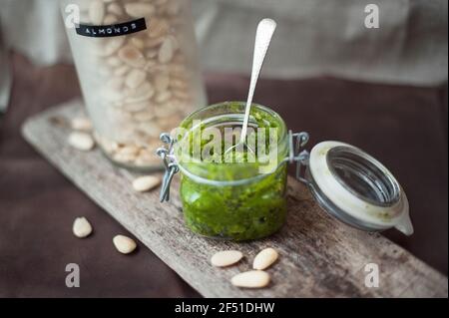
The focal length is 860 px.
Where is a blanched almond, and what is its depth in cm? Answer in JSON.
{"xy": [250, 279], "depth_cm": 55.8}
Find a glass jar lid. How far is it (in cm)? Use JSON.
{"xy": [356, 188], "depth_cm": 59.4}
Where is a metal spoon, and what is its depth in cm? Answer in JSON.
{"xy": [256, 68], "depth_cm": 57.5}
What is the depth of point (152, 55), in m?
0.617
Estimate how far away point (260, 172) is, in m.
0.555
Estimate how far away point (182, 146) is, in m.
0.572
